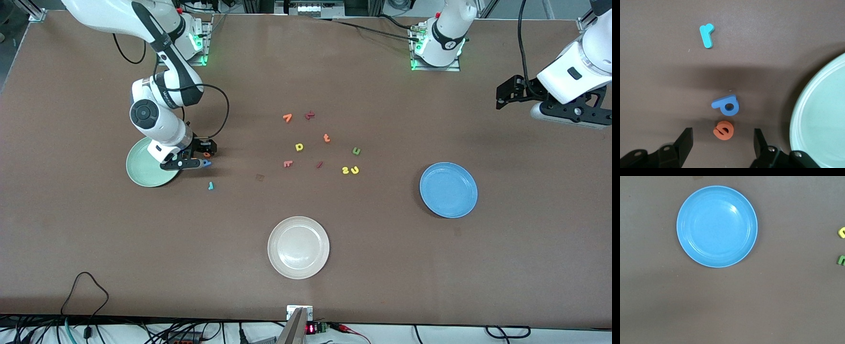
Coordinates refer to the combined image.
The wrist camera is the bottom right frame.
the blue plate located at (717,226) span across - 0.20 m.
